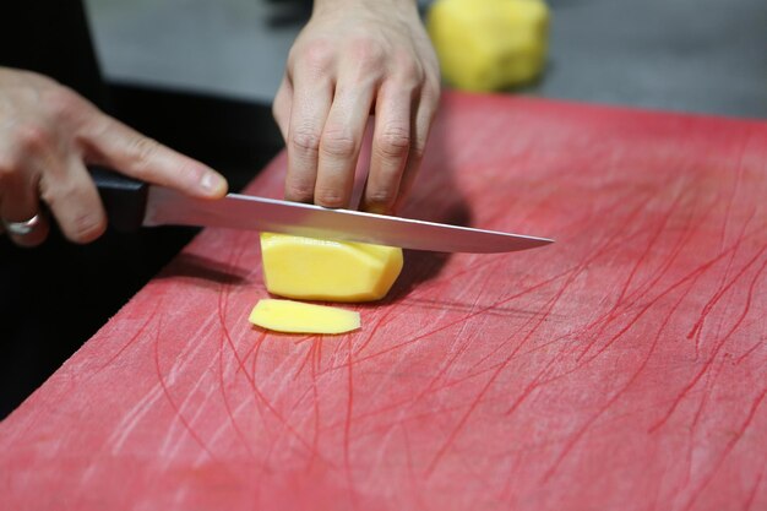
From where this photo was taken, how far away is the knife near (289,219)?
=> The knife near (289,219) sits about 61.7 centimeters away.
